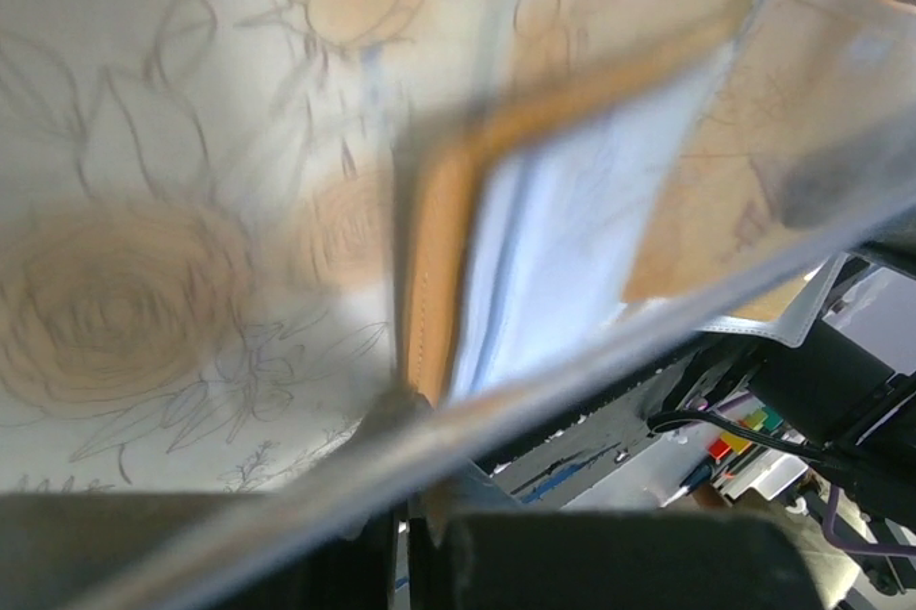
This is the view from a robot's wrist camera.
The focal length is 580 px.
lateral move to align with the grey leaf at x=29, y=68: 4cm left.
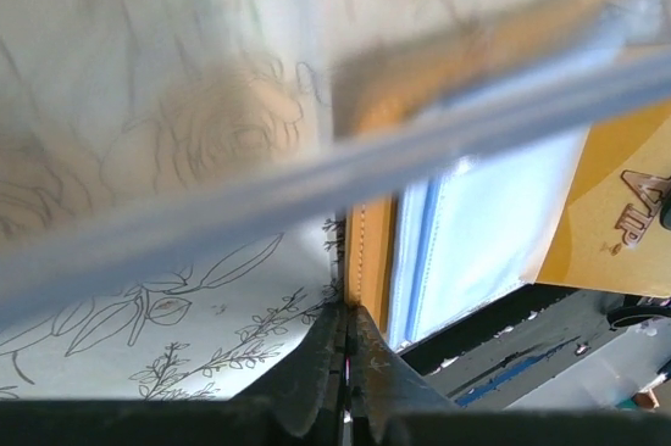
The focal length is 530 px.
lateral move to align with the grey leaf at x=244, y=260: 2cm left.
